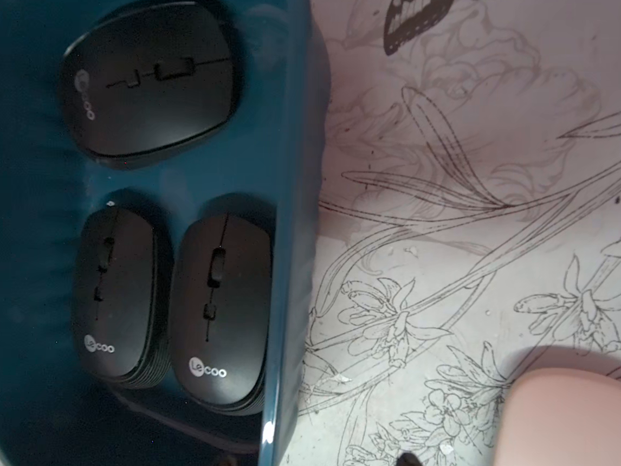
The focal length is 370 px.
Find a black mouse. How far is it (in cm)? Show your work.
Location: (224, 263)
Edges: (211, 408), (227, 214)
Size in the image = √((227 − 211)² + (408 − 214)²) = 195 px
Real size ≈ 8.8 cm
Distance = focal length × real size ÷ size in the image = 370 × 8.8 ÷ 195 = 16.7 cm
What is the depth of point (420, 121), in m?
0.155
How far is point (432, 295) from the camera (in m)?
0.166
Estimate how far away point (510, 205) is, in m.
0.150
